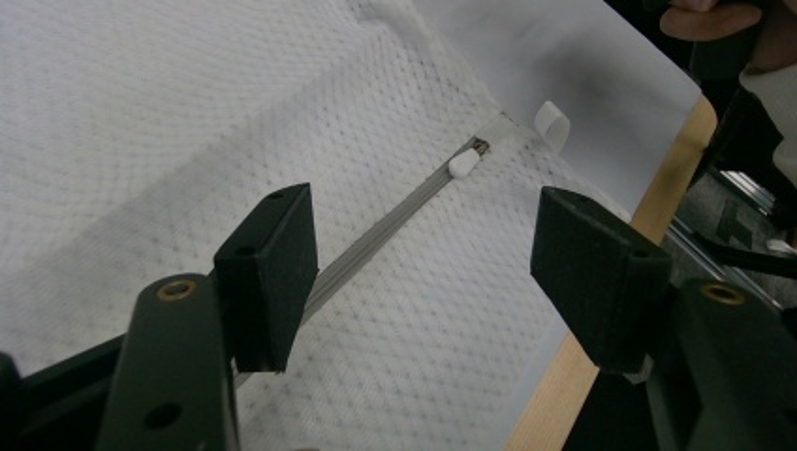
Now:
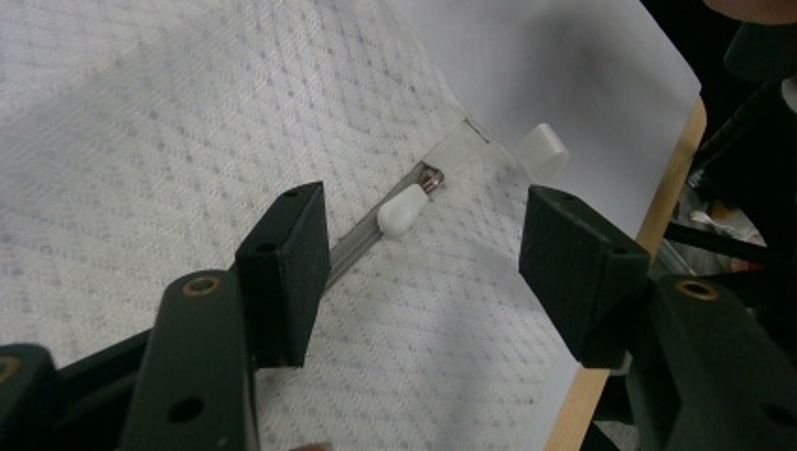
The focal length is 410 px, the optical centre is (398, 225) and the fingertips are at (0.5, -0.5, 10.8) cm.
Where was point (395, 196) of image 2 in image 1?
[459, 155]
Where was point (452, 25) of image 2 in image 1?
[490, 55]
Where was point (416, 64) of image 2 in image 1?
[468, 80]
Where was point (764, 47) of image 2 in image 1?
[711, 51]
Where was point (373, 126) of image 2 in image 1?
[442, 116]
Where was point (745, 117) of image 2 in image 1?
[734, 111]
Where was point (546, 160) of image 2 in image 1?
[550, 124]
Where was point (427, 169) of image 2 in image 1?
[478, 141]
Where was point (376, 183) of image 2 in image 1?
[447, 148]
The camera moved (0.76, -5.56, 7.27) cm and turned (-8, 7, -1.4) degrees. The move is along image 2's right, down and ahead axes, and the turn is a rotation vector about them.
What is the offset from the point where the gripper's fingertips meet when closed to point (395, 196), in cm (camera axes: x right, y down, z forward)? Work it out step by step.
In image 1: (459, 155)
Lens distortion: small
With the camera's turn undone = (459, 155) rotated by (8, -7, 1.4) degrees = (412, 96)
Disparity in y = 96 - 196 = -100 px
Pixels from centre = 96 - 225 = -129 px
Depth = (focal length * move down - pixels from centre * move ahead) / disparity = (410 * (-5.56) - (-129) * 7.27) / (-100) = (-2279.6 - (-937.83)) / (-100) = -1341.77 / (-100) = 13.4 cm
Right of the camera = (x - centre x) * depth / focal length = (395 - 398) * 13.4 / 410 = -0.1 cm
Down from the camera = (y - centre y) * depth / focal length = (196 - 225) * 13.4 / 410 = -0.9 cm
From the fingertips = (right, down, depth) - fingertips = (-0.1, -0.9, 13.4) - (0.5, -0.5, 10.8) = (-0.6, -0.4, 2.6) cm
If I closed now, would that point be between the fingertips? no
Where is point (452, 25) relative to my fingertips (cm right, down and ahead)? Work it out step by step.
In image 1: (490, 55)
Lens distortion: small
With the camera's turn undone = (490, 55) rotated by (8, -7, 1.4) degrees = (448, -10)
Disparity in y = -10 - 25 = -35 px
Pixels from centre = -10 - 225 = -235 px
Depth = (focal length * move down - pixels from centre * move ahead) / disparity = (410 * (-5.56) - (-235) * 7.27) / (-35) = (-2279.6 - (-1708.45)) / (-35) = -571.15 / (-35) = 16.3 cm
Right of the camera = (x - centre x) * depth / focal length = (452 - 398) * 16.3 / 410 = 2.1 cm
Down from the camera = (y - centre y) * depth / focal length = (25 - 225) * 16.3 / 410 = -8.0 cm
From the fingertips = (right, down, depth) - fingertips = (2.1, -8.0, 16.3) - (0.5, -0.5, 10.8) = (1.6, -7.5, 5.5) cm
If I closed now, would that point be between the fingertips? no
